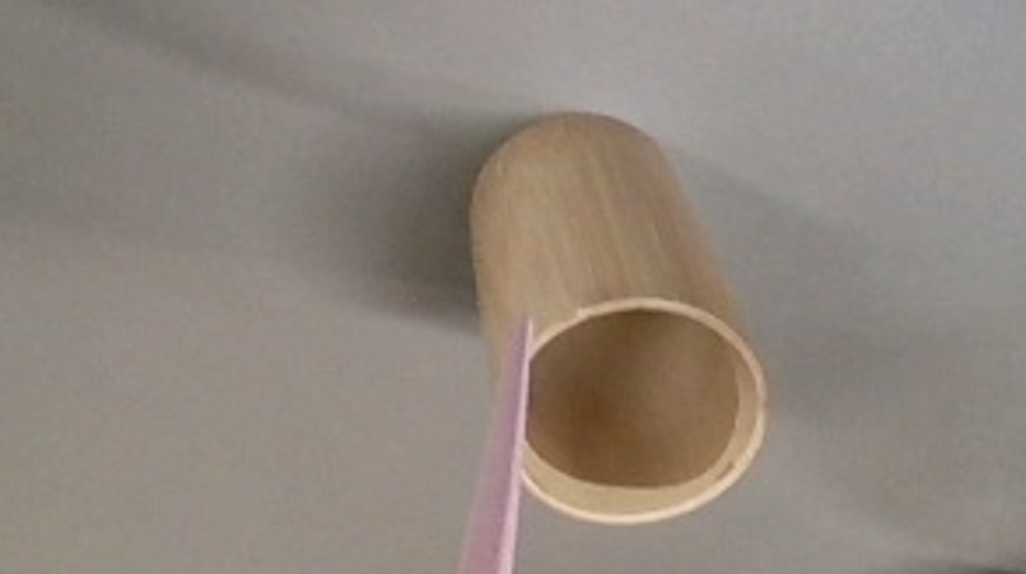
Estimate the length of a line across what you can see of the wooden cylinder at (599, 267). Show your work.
Physical size ≈ 14.2 cm
Opposite edges: (558, 118), (669, 516)
Size in the image = sqrt((669 - 558)^2 + (516 - 118)^2) = 413 px
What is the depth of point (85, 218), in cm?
47.8
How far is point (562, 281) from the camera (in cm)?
39.2
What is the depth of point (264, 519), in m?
0.551
